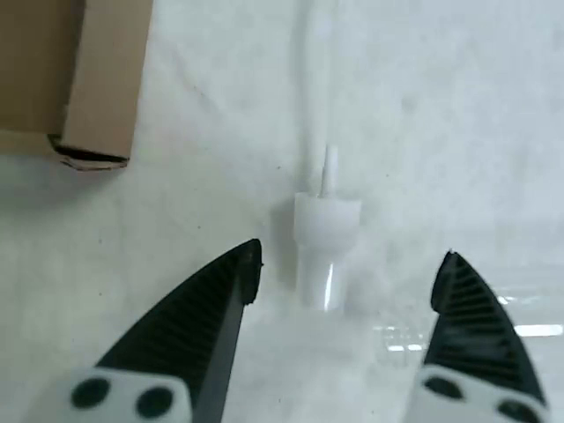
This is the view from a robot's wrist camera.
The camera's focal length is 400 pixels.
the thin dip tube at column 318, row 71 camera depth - 6.4 inches
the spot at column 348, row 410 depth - 6.2 inches
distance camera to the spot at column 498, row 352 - 3.4 inches
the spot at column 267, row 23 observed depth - 6.4 inches
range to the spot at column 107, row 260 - 6.1 inches
